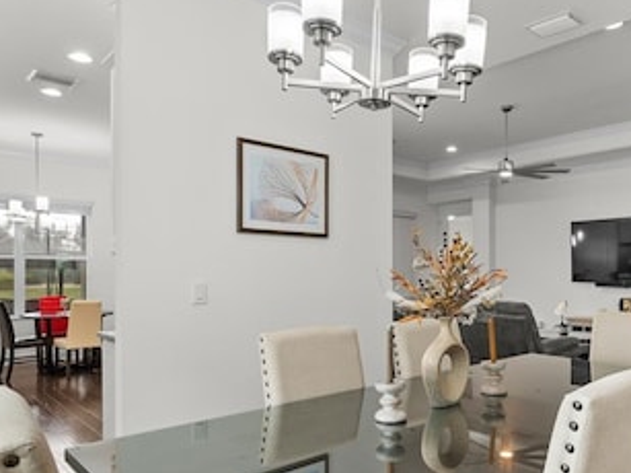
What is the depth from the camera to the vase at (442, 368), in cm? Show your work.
Edge pixels: (445, 317), (445, 408)
Physical size parallel to the image plane ≈ 30.5 cm
Size in the image = 408 − 317 = 91 px
Focal length ≈ 550 px
Depth = focal length × physical size ÷ size in the image = 550 × 30.5 ÷ 91 = 184.3 cm
